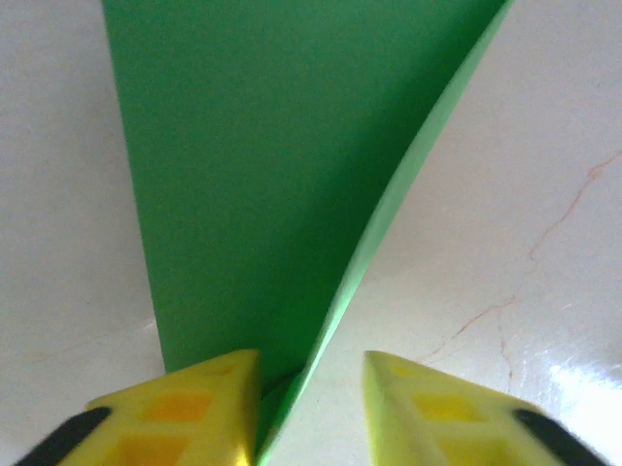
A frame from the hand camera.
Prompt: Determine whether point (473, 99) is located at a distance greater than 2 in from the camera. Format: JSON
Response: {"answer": true}

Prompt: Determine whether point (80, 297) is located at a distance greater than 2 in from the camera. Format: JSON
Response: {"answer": true}

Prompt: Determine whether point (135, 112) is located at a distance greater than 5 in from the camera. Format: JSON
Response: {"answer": false}

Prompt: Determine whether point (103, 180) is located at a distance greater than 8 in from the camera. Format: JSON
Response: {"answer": false}

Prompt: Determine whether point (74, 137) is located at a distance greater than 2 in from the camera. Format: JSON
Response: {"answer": true}

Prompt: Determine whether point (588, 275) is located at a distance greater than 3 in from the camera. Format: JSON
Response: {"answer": true}

